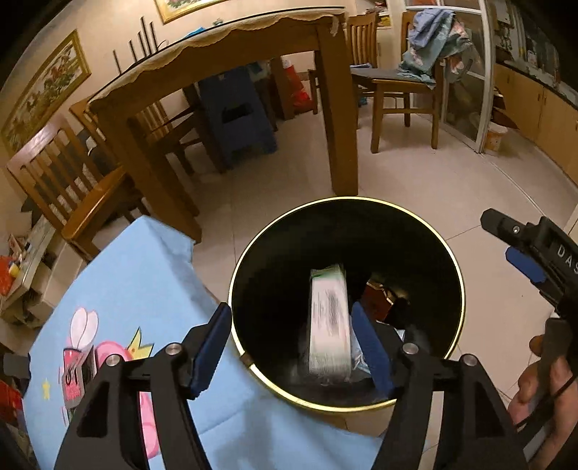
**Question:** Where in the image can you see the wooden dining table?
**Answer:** (336, 109)

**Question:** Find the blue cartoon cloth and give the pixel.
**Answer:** (137, 282)

